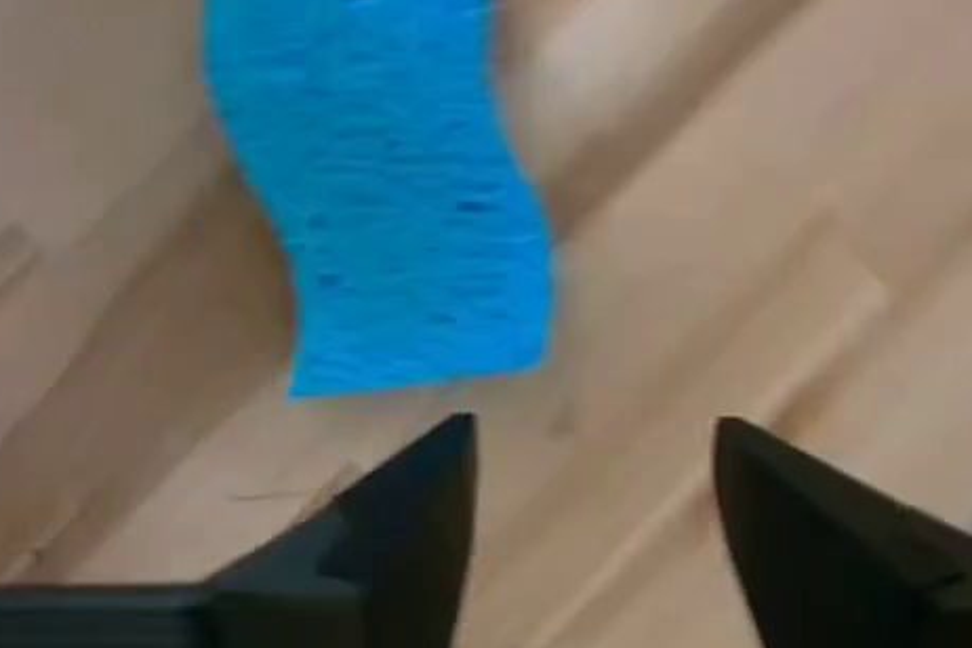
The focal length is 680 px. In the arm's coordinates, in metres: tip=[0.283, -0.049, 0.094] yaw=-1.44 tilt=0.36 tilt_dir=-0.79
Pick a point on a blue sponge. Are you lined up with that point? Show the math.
Blue sponge: pixel (346, 30)
Going straight down, the gripper lands at: (505, 372)
Offset right in the picture ≈ -0.037 m
Offset up in the picture ≈ 0.081 m
Picture right, in the arm's axes = (cos(yaw), sin(yaw)) = (cos(-1.44), sin(-1.44)) = (0.130, -0.991)
Picture up, in the arm's axes = (-sin(yaw), cos(yaw)) = (0.991, 0.130)
Move = offset right × picture right + offset up × picture up = -0.037 × (0.130, -0.991) + 0.081 × (0.991, 0.130) = (0.075, 0.047) m
Target = tip + move = (0.283, -0.049) + (0.075, 0.047) = (0.358, -0.002) m
Distance to move = √(0.075² + 0.047²) = 0.089 m
Lined up (within 0.02 m)? 0.089 ≥ 0.02, so no
